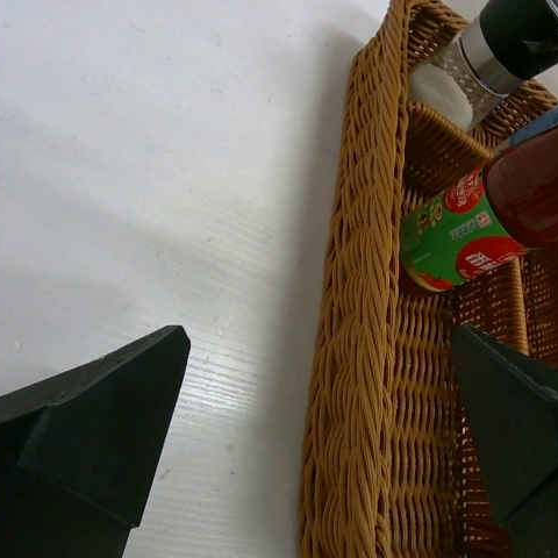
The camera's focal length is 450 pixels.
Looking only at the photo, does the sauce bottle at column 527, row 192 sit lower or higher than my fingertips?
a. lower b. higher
b
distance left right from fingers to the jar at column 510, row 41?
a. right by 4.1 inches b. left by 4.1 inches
a
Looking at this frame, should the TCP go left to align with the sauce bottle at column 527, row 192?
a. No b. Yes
a
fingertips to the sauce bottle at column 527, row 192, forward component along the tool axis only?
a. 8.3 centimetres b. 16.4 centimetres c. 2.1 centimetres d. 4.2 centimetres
a
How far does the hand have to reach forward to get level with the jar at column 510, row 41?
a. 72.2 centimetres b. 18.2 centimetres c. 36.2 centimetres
b
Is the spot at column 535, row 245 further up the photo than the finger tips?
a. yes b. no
a
